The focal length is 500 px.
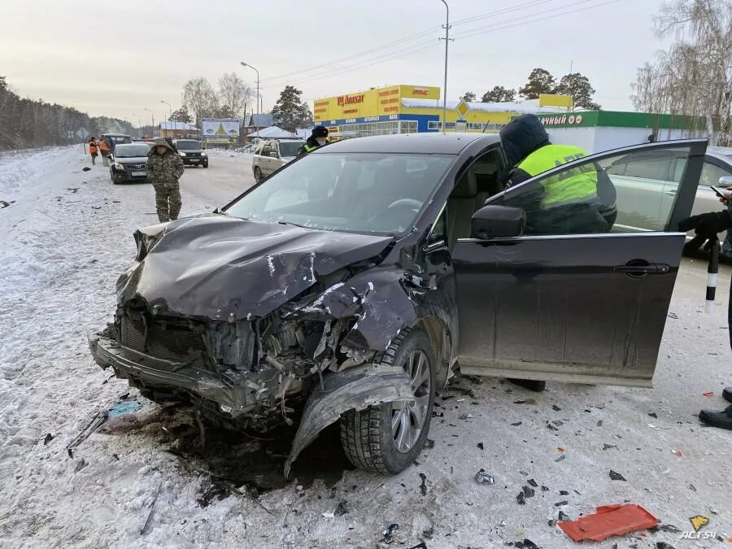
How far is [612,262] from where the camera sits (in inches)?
115

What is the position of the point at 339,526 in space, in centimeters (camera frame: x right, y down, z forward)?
(-13, 122, 242)

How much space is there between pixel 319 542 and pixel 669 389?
2958 millimetres

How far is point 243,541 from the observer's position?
231cm

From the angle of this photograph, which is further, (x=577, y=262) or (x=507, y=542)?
(x=577, y=262)

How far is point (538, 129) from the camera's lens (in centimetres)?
364

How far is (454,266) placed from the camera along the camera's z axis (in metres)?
3.16

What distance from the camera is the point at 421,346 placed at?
9.18 feet

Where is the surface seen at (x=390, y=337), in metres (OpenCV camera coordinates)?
(0.12, 0.31, 2.47)

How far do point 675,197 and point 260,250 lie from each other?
250 centimetres

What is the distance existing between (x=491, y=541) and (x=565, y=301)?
4.64ft

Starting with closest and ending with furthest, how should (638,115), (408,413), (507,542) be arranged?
(507,542), (408,413), (638,115)

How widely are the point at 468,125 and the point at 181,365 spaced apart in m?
45.5

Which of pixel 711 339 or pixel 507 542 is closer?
pixel 507 542

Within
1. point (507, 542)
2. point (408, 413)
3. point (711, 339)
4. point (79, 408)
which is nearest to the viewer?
point (507, 542)

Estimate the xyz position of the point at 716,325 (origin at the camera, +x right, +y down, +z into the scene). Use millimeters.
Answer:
(3588, 524, 5117)

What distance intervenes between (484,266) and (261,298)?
57.1 inches

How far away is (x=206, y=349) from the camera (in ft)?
7.88

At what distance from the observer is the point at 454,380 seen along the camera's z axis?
3.95 meters

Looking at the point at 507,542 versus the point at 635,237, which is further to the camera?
the point at 635,237

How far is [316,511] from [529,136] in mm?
2853

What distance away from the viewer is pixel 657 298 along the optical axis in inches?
113

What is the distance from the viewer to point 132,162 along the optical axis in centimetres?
1881
